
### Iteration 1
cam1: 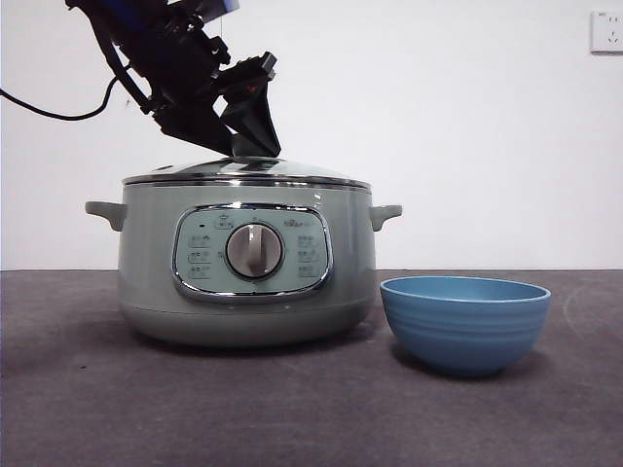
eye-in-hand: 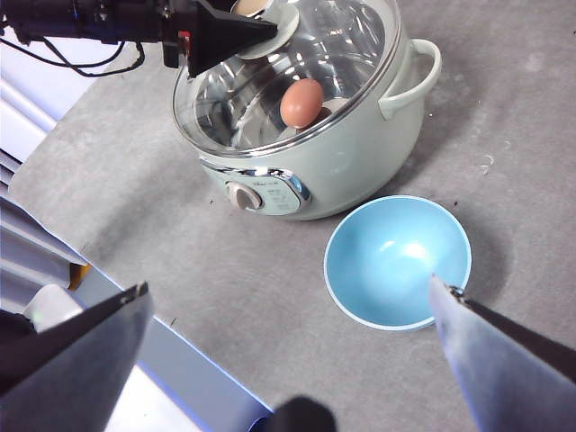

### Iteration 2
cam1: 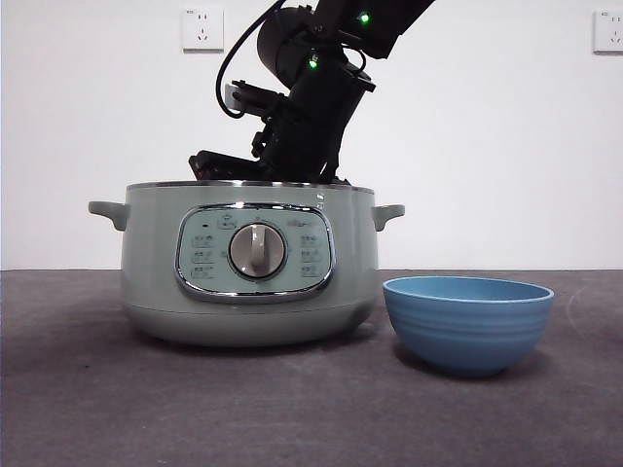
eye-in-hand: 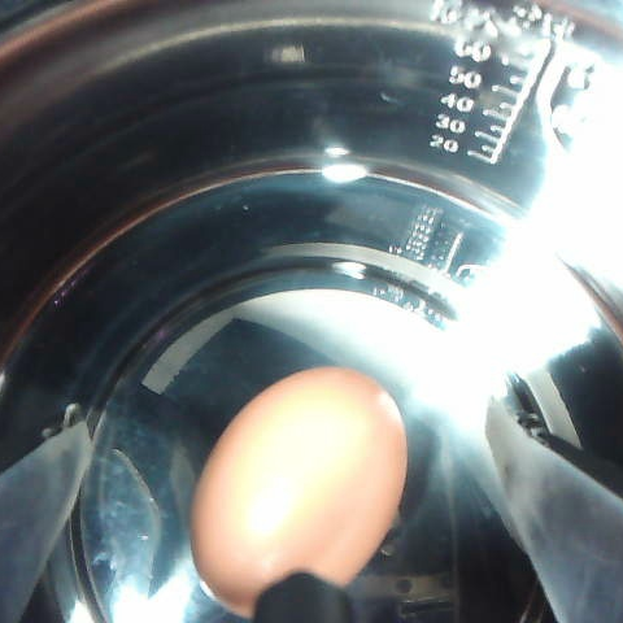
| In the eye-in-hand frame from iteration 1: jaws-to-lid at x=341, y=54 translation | Right: 0.051 meters, then up: 0.075 meters, then forward: 0.360 meters |
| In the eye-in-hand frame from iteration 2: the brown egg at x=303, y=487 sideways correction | Right: 0.002 meters |
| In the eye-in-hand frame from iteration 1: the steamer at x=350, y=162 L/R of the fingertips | Right |
